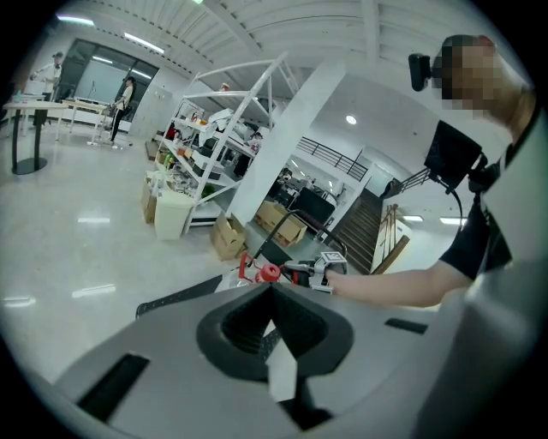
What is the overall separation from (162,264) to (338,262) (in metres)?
1.161

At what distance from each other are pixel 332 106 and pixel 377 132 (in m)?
2.390

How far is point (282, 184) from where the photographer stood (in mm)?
3606

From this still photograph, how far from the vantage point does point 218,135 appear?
0.938 metres

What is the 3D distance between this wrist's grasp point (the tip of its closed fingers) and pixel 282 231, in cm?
145.5

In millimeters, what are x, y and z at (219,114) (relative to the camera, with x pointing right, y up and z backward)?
(-489, 990, -978)

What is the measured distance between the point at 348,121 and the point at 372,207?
14.068 feet

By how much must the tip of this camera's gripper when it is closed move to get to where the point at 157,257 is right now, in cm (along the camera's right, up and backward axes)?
(-91.7, -25.3, -70.0)

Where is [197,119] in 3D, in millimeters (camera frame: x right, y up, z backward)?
(-909, 1224, -1228)

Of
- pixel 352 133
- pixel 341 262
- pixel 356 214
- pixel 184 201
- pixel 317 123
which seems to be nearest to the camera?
pixel 341 262

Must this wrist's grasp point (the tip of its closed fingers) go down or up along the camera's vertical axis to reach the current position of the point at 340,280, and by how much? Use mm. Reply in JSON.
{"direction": "down", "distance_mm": 109}

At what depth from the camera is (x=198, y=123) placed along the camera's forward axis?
1.212 m

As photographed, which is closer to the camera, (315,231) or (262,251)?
(262,251)

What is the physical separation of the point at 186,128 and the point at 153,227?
5292 mm

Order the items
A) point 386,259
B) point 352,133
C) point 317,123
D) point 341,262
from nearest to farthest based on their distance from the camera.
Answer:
1. point 341,262
2. point 386,259
3. point 352,133
4. point 317,123

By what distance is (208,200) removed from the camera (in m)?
1.578

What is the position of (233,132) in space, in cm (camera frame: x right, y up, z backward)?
(-34.8, 79.4, -103.0)

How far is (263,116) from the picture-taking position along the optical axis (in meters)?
1.159

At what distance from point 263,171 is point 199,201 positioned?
711 mm

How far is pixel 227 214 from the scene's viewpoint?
147.2cm

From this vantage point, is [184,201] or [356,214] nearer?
[184,201]

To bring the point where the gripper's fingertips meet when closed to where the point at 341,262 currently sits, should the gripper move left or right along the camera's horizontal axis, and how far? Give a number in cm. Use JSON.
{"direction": "right", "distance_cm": 19.5}

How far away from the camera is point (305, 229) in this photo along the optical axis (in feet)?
5.756

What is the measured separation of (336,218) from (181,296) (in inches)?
115.22

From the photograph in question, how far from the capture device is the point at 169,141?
173.1cm

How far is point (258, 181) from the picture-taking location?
1.343m
